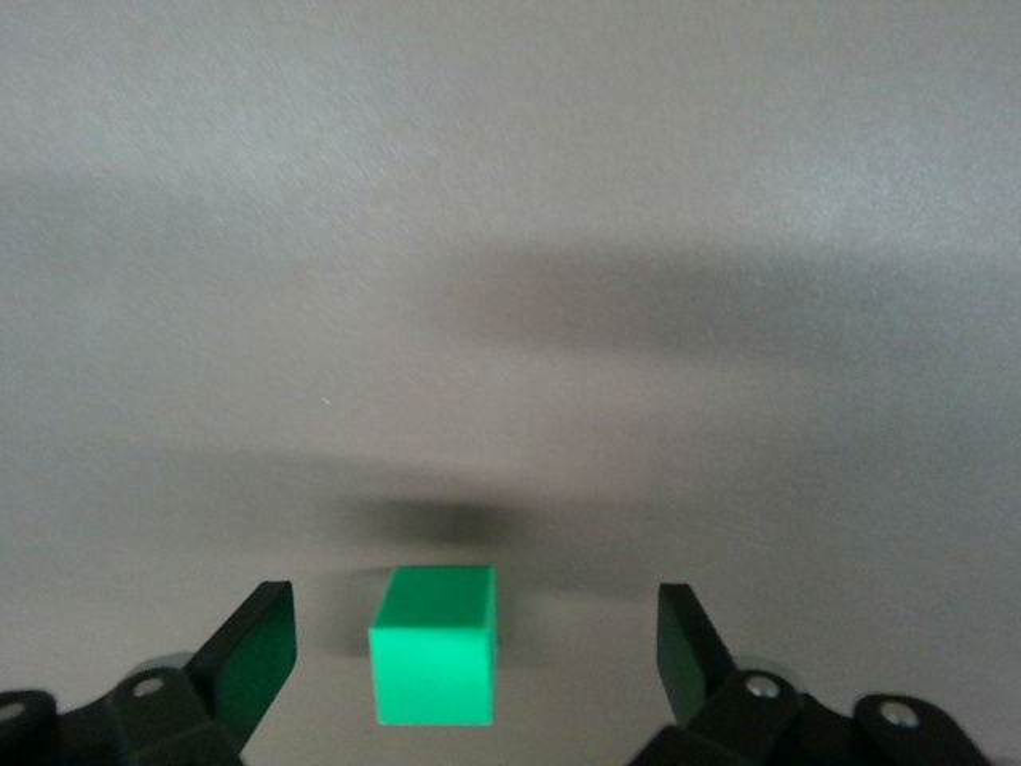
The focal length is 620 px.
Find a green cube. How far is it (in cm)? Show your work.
Pixel: (433, 648)
Opposite edges: (433, 567), (433, 725)
Span in the image = 725 − 567 = 158 px
Physical span ≈ 4.8 cm
Distance = focal length × physical span ÷ span in the image = 620 × 4.8 ÷ 158 = 18.8 cm
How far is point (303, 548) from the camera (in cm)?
21.3
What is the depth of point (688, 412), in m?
0.199
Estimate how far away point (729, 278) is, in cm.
18.9
